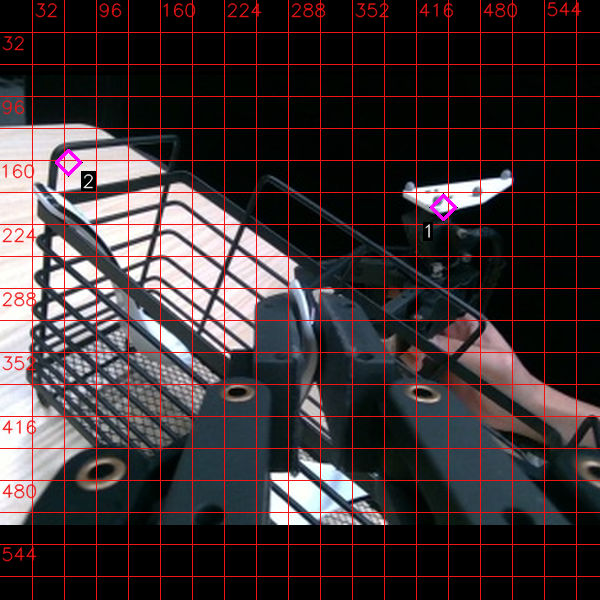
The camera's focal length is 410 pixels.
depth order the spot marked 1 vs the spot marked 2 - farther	the spot marked 2
